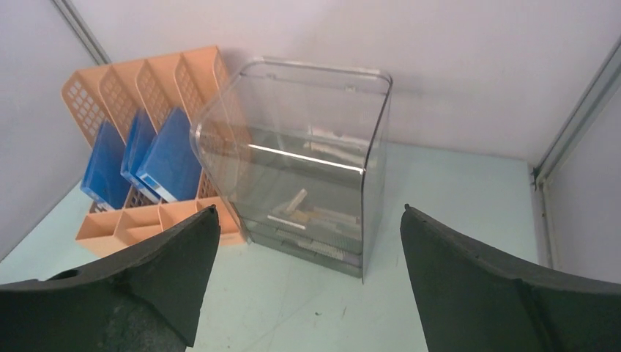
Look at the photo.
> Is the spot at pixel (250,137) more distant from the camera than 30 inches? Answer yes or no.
no
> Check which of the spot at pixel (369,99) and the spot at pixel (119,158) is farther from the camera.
spot at pixel (119,158)
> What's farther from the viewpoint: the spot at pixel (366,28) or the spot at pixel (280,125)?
spot at pixel (366,28)
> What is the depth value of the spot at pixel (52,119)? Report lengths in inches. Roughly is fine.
33
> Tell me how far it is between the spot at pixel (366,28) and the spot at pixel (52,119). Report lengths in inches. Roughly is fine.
33
